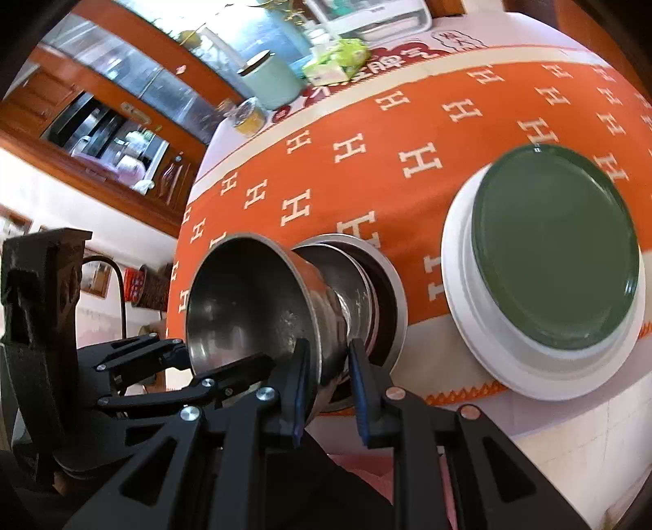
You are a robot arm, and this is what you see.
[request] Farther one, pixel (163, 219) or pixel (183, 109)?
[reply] Pixel (163, 219).
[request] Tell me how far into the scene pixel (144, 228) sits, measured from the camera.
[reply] 107.7 centimetres.
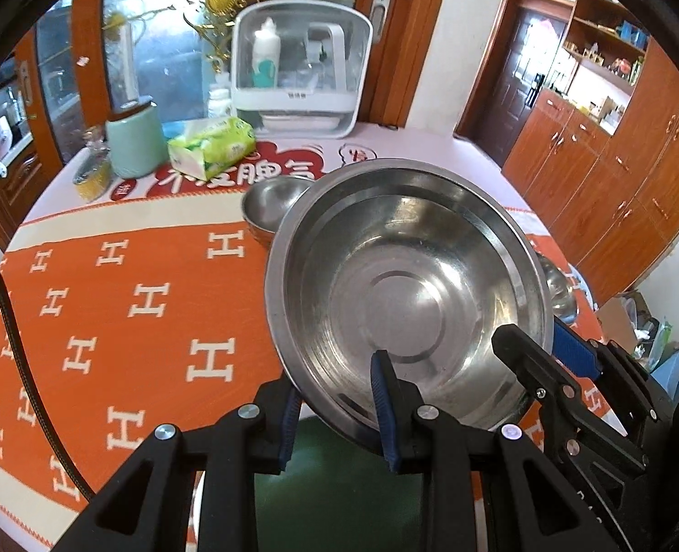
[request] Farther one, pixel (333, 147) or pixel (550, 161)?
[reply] Pixel (550, 161).
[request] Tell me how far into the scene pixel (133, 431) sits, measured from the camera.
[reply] 17.4 centimetres.
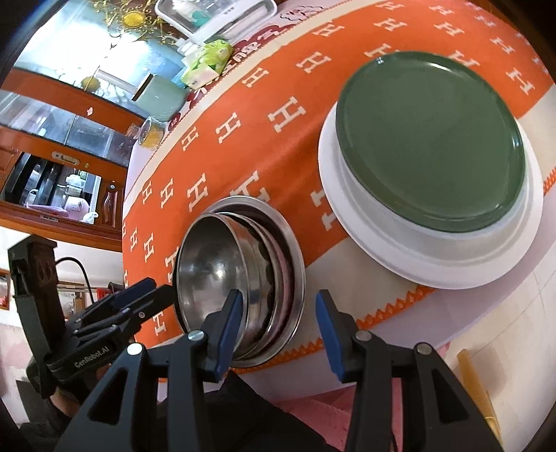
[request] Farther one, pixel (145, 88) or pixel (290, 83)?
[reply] Pixel (145, 88).
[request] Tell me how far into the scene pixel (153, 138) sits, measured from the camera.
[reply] 42.8 centimetres.
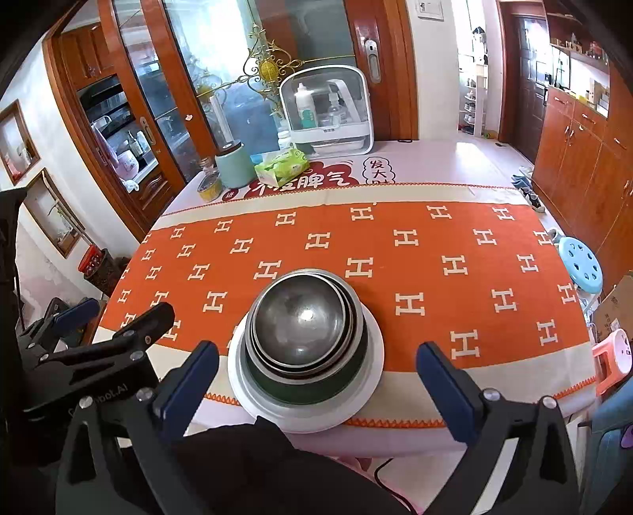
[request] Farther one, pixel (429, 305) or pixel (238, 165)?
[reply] Pixel (238, 165).
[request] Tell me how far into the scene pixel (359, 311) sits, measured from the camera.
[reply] 27.2 centimetres.
